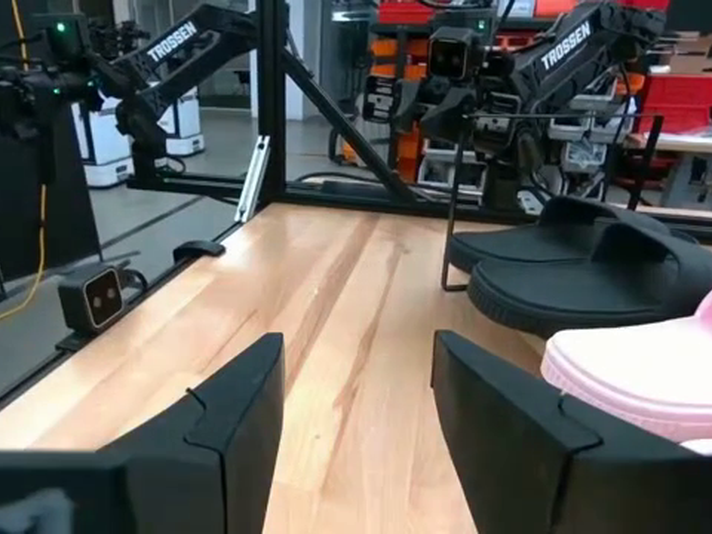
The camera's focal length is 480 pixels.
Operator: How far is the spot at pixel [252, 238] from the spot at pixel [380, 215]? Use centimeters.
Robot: 21.9 centimetres
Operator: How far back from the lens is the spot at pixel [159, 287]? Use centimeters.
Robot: 49.5 centimetres
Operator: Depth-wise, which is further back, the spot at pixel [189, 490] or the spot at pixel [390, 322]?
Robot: the spot at pixel [390, 322]
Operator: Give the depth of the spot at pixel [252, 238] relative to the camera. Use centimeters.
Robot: 64.0 centimetres
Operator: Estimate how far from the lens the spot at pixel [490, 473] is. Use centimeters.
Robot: 8.0 centimetres
